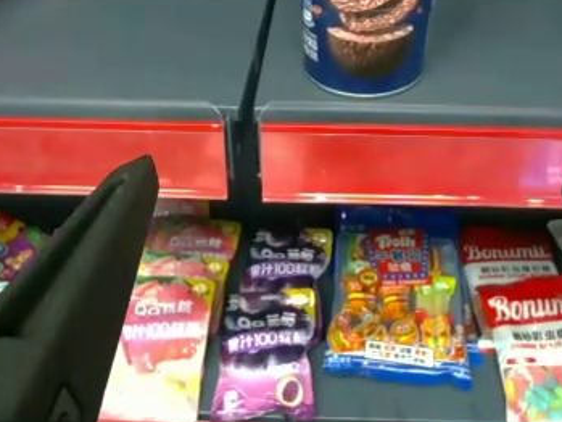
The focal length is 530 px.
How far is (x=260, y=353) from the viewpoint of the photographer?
23.93 inches

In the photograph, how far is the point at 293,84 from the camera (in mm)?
278

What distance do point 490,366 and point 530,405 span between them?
2.20 inches

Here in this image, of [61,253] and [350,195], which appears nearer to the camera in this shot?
[61,253]

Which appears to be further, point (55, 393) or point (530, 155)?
point (530, 155)

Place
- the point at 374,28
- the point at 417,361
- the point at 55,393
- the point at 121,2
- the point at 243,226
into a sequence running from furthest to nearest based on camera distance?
the point at 243,226 > the point at 417,361 > the point at 121,2 > the point at 374,28 > the point at 55,393

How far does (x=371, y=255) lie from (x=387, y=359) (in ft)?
0.439

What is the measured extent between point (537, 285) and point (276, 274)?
1.046 ft

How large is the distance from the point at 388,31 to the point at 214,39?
119 millimetres

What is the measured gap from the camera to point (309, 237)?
2.302ft

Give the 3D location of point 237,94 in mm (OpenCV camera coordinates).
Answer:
(-22, -60, 275)

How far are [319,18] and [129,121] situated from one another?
10.8cm

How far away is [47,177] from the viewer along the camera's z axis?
29.0 centimetres

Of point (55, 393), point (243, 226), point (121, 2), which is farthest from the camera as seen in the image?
point (243, 226)

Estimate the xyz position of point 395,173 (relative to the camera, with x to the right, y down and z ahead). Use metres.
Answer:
(0.057, -0.018, 0.259)

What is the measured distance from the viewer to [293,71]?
28.7 centimetres

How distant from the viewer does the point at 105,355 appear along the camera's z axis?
0.099 metres

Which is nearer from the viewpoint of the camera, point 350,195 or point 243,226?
point 350,195

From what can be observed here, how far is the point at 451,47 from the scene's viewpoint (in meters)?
0.296

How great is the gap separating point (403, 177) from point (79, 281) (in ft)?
0.639

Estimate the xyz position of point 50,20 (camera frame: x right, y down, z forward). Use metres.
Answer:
(-0.146, -0.122, 0.348)

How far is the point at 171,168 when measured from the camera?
275 millimetres

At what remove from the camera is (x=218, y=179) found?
274 millimetres
